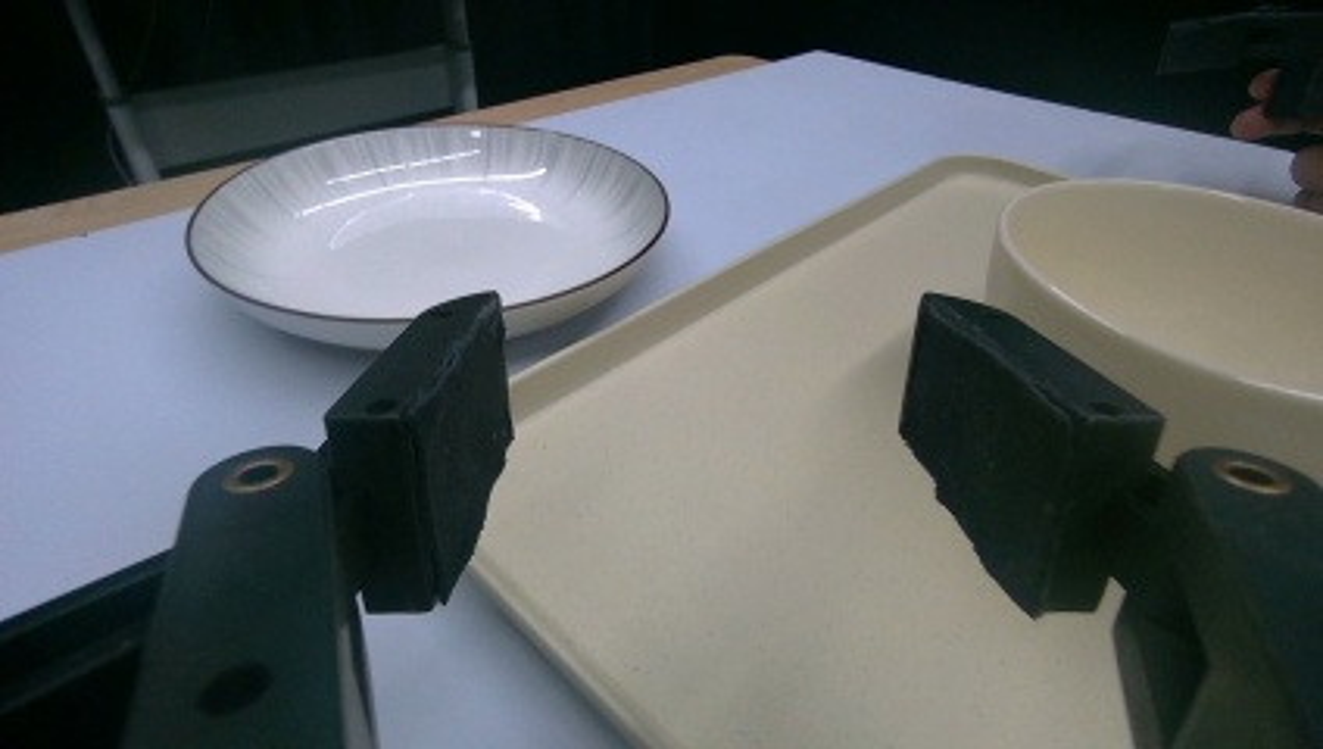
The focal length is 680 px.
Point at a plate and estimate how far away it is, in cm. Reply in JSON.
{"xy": [429, 226], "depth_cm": 30.5}
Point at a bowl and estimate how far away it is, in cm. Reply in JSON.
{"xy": [1171, 294], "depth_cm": 22.1}
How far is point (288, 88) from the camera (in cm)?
150.9
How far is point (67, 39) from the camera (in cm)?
116.3
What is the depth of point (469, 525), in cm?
8.5
